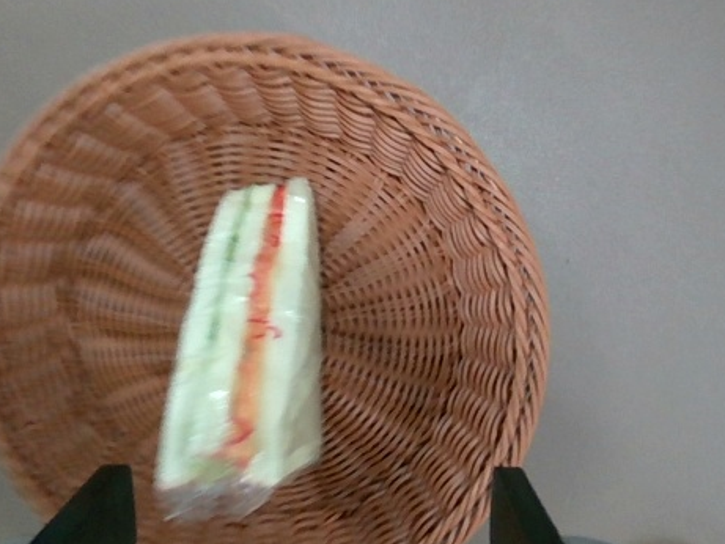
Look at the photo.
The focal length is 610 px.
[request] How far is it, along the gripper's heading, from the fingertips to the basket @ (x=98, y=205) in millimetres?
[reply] approximately 179 mm
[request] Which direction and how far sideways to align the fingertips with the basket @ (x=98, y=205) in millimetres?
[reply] 130 mm left
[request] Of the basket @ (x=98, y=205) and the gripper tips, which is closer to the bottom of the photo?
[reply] the gripper tips
